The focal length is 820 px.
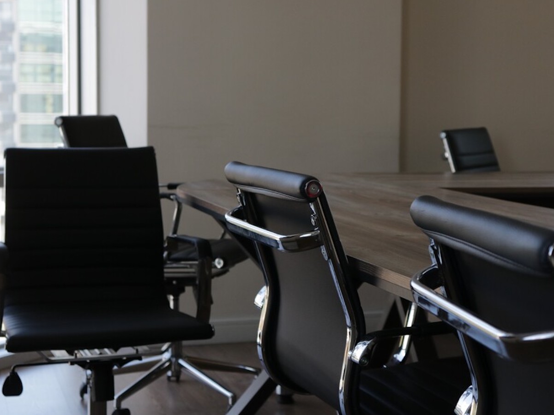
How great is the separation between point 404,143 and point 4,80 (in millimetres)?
2181

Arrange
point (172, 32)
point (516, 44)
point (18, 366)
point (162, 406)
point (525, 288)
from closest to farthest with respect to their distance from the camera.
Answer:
point (525, 288)
point (18, 366)
point (162, 406)
point (172, 32)
point (516, 44)

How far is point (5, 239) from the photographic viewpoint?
2637 mm

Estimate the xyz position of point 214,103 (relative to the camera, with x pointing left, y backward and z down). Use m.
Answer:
(0.31, -4.04, -0.51)

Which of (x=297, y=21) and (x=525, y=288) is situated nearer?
(x=525, y=288)

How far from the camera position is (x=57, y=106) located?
4107mm

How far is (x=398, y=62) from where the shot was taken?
14.2ft

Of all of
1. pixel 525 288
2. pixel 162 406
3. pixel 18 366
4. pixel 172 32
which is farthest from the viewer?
pixel 172 32

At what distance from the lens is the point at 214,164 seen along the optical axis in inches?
159

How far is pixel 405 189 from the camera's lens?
119 inches

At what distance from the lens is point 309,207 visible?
1.56 m

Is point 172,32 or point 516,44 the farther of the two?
point 516,44

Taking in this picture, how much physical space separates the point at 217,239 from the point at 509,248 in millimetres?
2924

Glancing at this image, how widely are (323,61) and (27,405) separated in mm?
2190

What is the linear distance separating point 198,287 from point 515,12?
3131 millimetres

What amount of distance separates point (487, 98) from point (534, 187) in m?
1.72

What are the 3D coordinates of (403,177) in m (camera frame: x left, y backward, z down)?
(-0.55, -3.57, -0.13)

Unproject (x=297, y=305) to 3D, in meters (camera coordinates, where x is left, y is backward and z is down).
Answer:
(-0.05, -1.86, 0.22)

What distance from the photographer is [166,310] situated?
101 inches

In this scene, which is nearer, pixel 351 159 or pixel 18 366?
pixel 18 366

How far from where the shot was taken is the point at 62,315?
2.47 m

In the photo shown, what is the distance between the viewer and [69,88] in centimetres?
415

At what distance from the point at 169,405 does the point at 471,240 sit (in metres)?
2.45
